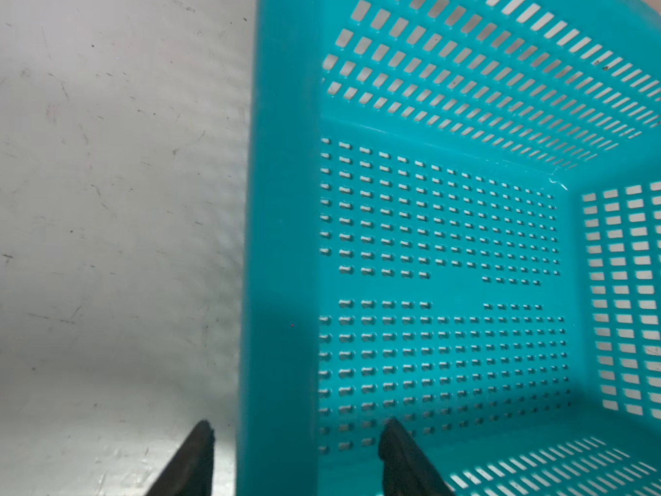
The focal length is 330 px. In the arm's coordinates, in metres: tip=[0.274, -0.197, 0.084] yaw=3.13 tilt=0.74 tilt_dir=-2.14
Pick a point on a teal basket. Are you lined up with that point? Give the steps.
Teal basket: at (505, 257)
Going straight down, the gripper lands at: (224, 380)
Offset right in the image ≈ 0.207 m
Offset up in the image ≈ 0.064 m
Image right, in the arm's axes = (cos(yaw), sin(yaw)) = (cos(3.13), sin(3.13)) = (-1.000, 0.012)
Image up, in the arm's axes = (-sin(yaw), cos(yaw)) = (-0.012, -1.000)
Move = offset right × image right + offset up × image up = 0.207 × (-1.000, 0.012) + 0.064 × (-0.012, -1.000) = (-0.208, -0.062) m
Goal = tip + move = (0.274, -0.197) + (-0.208, -0.062) = (0.066, -0.259) m
Distance to move = √((-0.208)² + (-0.062)²) = 0.217 m
Lined up (within 0.02 m)? 0.217 ≥ 0.02, so no
